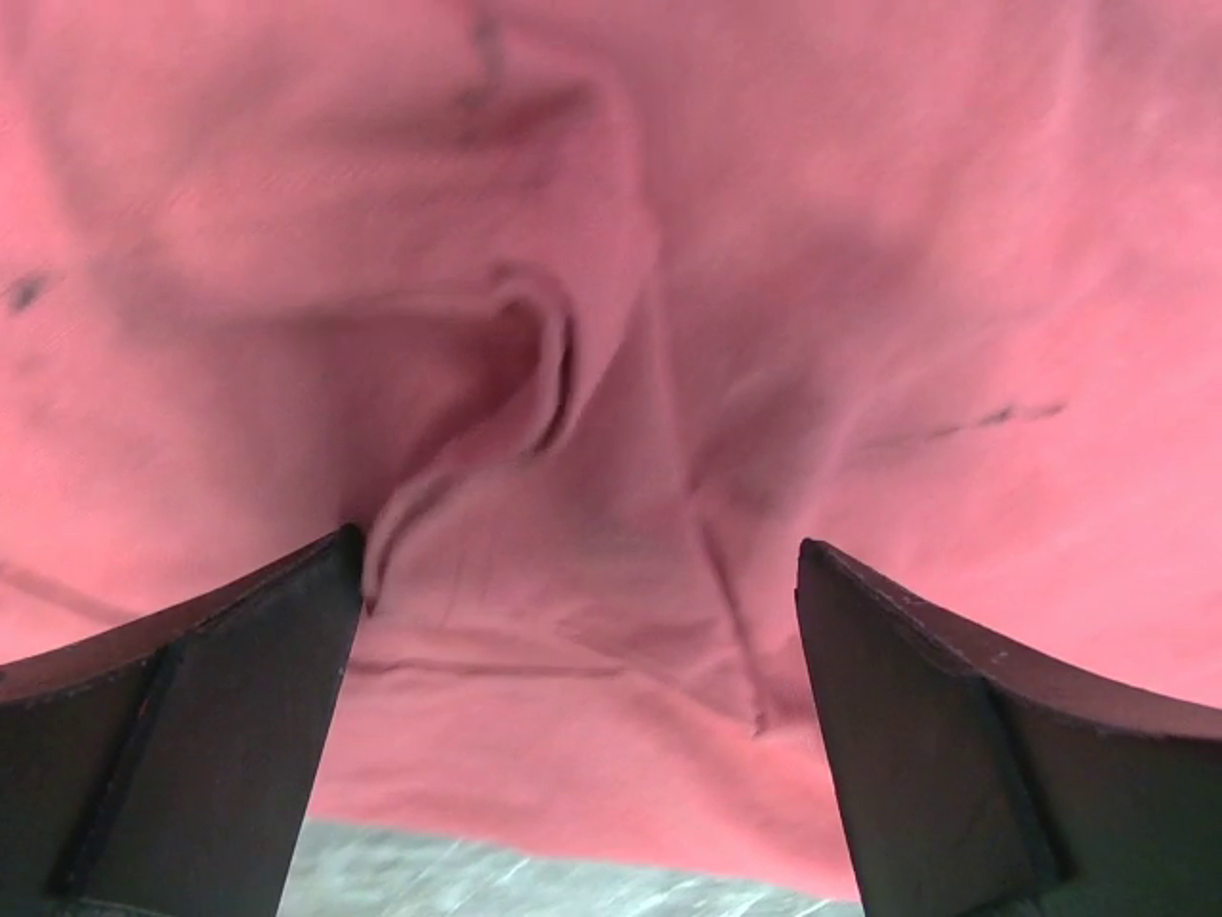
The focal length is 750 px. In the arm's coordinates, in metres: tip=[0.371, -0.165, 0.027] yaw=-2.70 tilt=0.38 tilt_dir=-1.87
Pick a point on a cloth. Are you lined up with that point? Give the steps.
Cloth: at (604, 300)
Where the gripper would land: (562, 503)
Gap right in the picture ≈ 0.009 m
Gap up in the picture ≈ 0.047 m
Picture right, in the arm's axes = (cos(yaw), sin(yaw)) = (cos(-2.70), sin(-2.70)) = (-0.904, -0.427)
Picture up, in the arm's axes = (-sin(yaw), cos(yaw)) = (0.427, -0.904)
Move = gap right × picture right + gap up × picture up = 0.009 × (-0.904, -0.427) + 0.047 × (0.427, -0.904) = (0.012, -0.046) m
Goal = tip + move = (0.371, -0.165) + (0.012, -0.046) = (0.383, -0.211) m
Length of the move = √(0.012² + (-0.046)²) = 0.048 m
Lined up (within 0.02 m)? 0.048 ≥ 0.02, so no
